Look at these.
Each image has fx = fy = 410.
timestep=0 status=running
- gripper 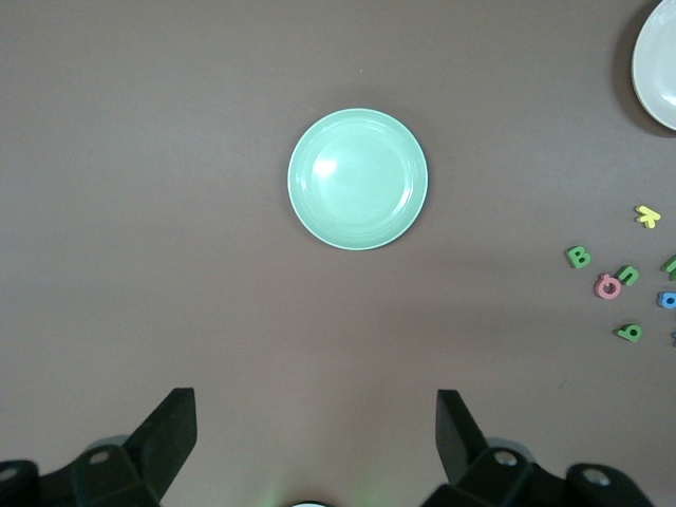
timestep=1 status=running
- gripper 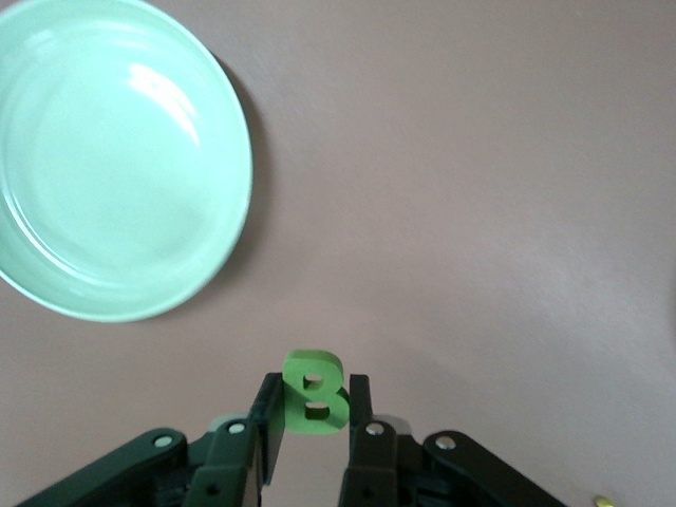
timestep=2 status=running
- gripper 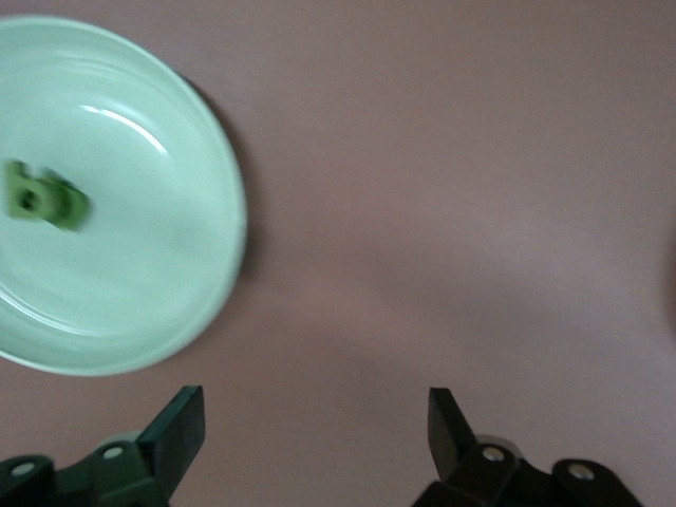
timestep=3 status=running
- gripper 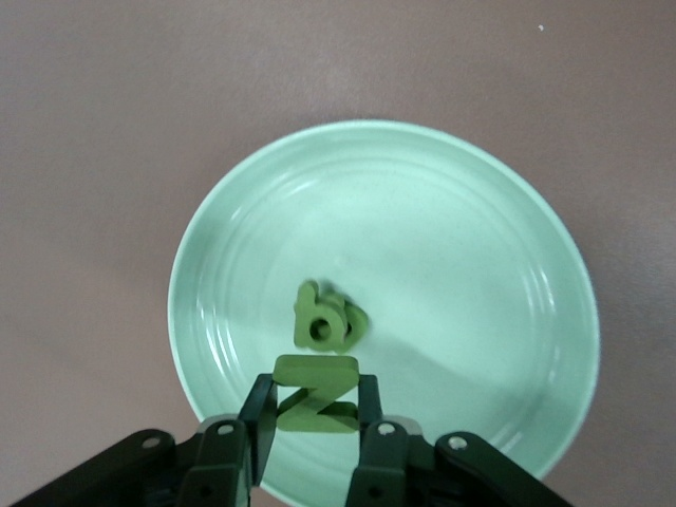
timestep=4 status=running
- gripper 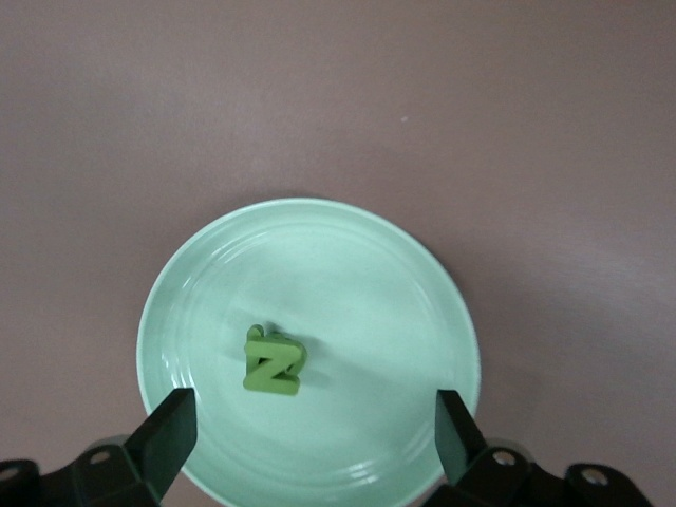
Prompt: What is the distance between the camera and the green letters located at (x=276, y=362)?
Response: 0.241 meters

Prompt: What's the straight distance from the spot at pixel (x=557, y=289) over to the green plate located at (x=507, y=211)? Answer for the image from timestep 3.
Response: 0.040 meters

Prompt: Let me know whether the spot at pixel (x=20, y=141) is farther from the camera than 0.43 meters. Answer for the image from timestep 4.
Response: nope

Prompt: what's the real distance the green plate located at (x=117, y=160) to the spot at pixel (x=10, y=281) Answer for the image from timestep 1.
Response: 0.104 meters

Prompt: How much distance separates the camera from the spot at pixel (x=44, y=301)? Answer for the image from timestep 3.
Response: 0.257 meters

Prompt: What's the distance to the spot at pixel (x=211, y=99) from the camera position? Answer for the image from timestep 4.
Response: 0.248 meters

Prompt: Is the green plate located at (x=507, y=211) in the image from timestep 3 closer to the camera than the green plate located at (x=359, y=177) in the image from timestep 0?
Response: yep

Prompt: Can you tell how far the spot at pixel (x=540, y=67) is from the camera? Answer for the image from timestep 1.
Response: 0.253 meters

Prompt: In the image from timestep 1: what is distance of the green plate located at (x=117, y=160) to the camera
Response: 0.273 meters

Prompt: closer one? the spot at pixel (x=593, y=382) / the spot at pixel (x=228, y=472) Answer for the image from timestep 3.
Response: the spot at pixel (x=228, y=472)

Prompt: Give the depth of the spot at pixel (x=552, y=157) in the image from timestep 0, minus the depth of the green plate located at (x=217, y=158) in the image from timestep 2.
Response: 0.354 meters

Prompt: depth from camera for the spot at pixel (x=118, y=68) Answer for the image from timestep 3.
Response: 0.217 meters

